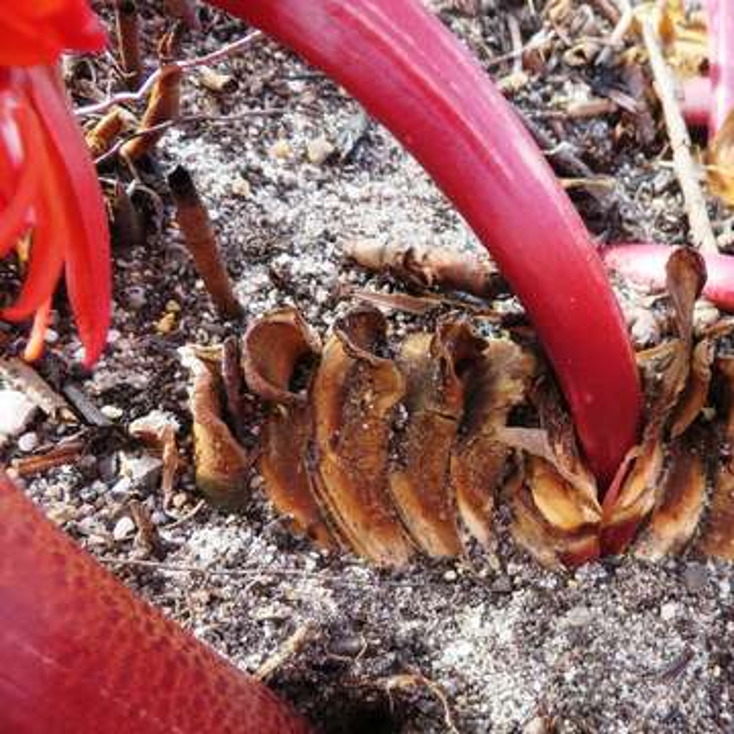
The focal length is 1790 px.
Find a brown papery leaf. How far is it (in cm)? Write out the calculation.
Location: (659, 412)
Endpoints: (618, 551), (698, 255)
Span in the image = √((698 - 618)² + (551 - 255)²) = 307 px
Actual span ≈ 6.5 cm
Distance = focal length × actual span / span in the image = 1790 × 6.5 / 307 = 37.9 cm
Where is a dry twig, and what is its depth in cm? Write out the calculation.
Location: (158, 74)
Endpoints: (76, 115), (259, 33)
Span in the image = √((259 - 76)² + (115 - 33)²) = 201 px
Actual span ≈ 4.2 cm
Distance = focal length × actual span / span in the image = 1790 × 4.2 / 201 = 37.4 cm
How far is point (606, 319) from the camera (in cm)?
35.7
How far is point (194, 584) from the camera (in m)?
0.37
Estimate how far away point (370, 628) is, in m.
0.38
